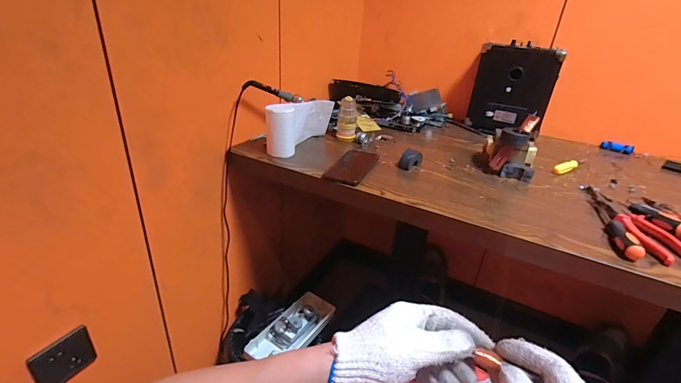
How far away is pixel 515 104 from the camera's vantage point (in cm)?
95.9

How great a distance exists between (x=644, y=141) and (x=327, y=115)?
2.796 feet

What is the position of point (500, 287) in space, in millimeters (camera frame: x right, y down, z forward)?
(580, 350, 1249)

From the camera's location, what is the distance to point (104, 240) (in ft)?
1.96

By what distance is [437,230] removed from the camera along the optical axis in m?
1.30

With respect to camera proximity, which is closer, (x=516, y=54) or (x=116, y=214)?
(x=116, y=214)

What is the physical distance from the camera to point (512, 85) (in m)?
0.94

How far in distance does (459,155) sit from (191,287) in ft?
2.28

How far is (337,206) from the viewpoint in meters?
1.21

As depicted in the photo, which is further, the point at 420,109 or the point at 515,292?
the point at 515,292

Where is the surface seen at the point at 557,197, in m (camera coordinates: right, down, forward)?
(0.425, 0.012, 0.675)

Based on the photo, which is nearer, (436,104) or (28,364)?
(28,364)

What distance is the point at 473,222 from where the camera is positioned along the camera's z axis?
570 mm

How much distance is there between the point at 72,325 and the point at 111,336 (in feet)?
0.26

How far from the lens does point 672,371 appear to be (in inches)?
32.85

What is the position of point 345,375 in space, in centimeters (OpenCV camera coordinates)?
(0.5, 16.5, 31.0)

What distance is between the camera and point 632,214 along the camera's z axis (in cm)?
58.8

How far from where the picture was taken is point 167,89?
58.8 centimetres

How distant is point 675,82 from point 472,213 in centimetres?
73.5

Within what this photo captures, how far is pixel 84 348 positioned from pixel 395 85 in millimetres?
1036

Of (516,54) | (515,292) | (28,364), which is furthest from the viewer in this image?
(515,292)

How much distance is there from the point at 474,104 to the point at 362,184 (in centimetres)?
55.3

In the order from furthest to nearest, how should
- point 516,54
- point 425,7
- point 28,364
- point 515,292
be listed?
1. point 515,292
2. point 425,7
3. point 516,54
4. point 28,364
